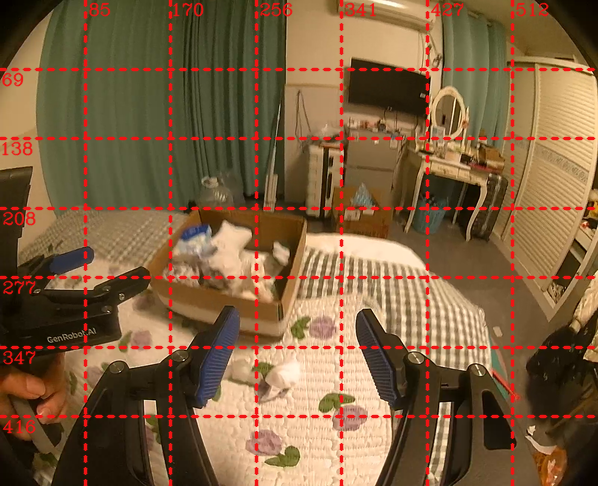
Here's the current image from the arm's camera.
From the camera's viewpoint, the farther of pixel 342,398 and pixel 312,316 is pixel 312,316.
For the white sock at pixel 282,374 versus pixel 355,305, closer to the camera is the white sock at pixel 282,374.
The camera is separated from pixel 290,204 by 2.15 m.
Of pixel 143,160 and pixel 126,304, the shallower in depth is pixel 126,304.
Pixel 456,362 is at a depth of 0.26 m.
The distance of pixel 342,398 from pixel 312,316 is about 0.14 m.
